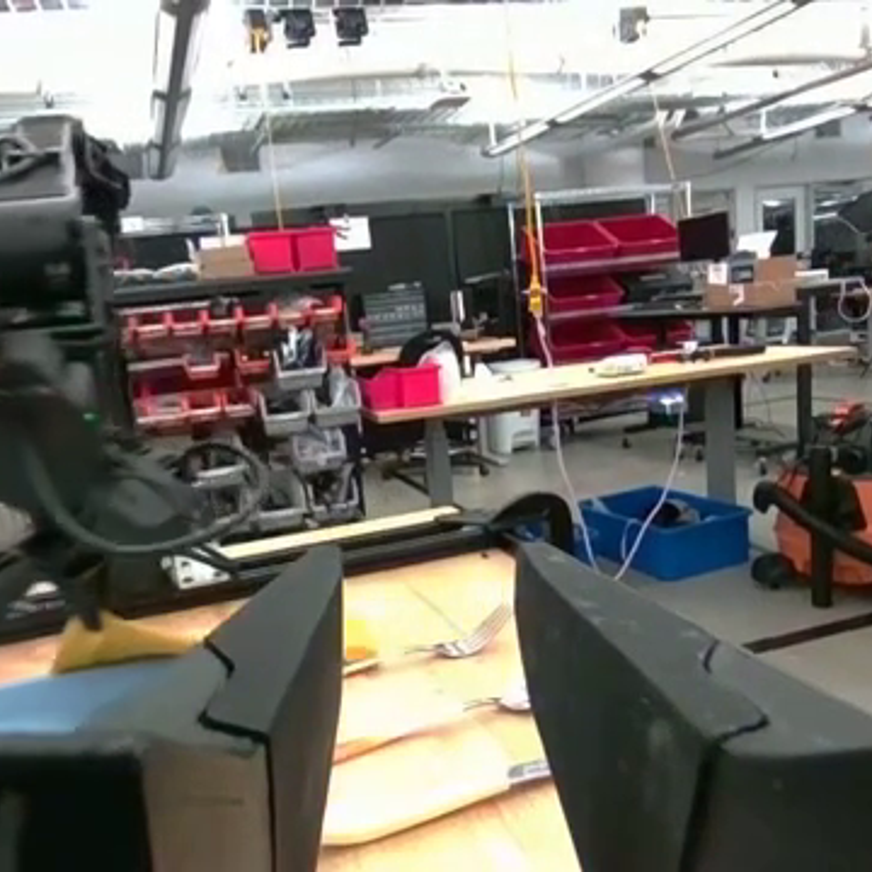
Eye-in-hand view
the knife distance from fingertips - 13.9in.
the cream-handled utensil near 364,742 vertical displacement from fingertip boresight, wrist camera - Down: 11.7in.
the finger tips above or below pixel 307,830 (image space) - Above.
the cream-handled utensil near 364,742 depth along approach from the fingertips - 11.7in.
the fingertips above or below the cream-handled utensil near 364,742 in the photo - Above.
